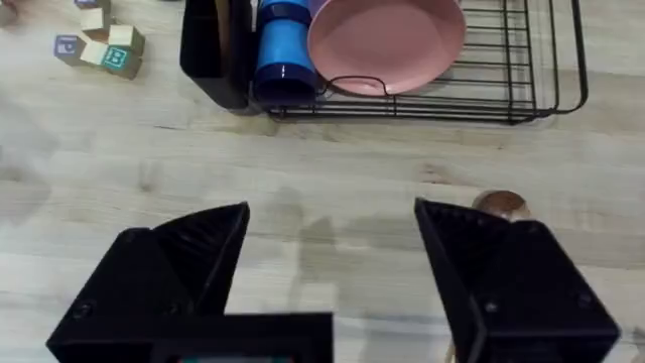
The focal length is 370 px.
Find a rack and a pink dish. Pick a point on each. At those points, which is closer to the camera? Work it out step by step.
Rack: at (498, 87), depth ≈ 52.3 cm
Pink dish: at (390, 40), depth ≈ 43.3 cm
Compare the depths: 43.3 < 52.3
Closer: pink dish
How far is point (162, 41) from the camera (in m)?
0.526
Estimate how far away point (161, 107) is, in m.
0.507
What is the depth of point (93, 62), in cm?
48.6
